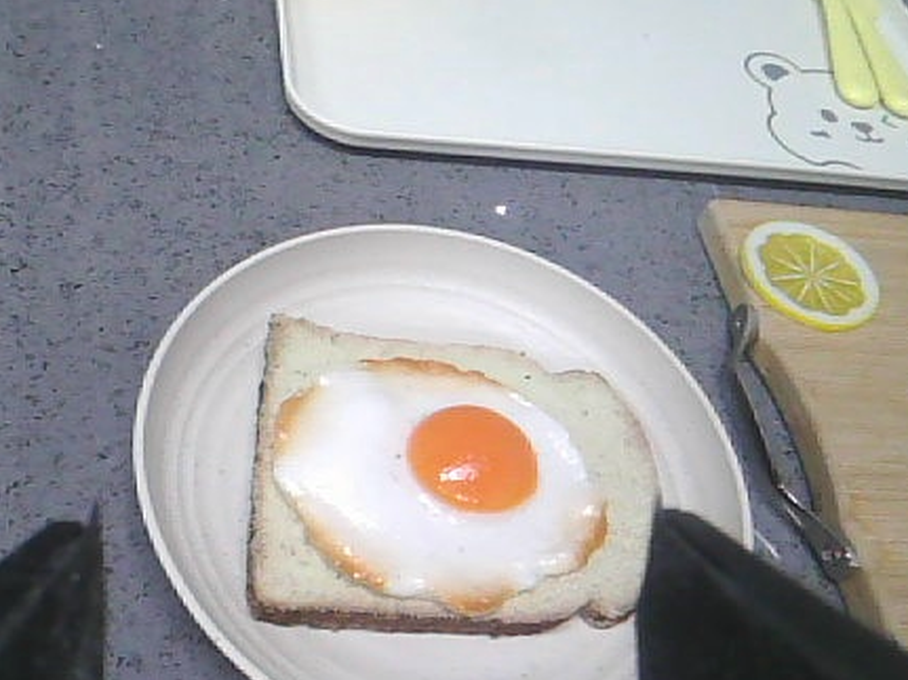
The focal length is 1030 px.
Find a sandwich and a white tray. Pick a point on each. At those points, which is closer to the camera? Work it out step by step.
Sandwich: pixel (441, 478), depth ≈ 31.6 cm
White tray: pixel (620, 30), depth ≈ 55.1 cm
Depths: 31.6 < 55.1
Answer: sandwich
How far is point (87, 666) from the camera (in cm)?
10.1
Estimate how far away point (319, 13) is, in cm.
50.4
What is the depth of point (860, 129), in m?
0.534
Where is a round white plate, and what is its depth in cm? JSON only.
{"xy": [327, 672], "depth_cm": 29.4}
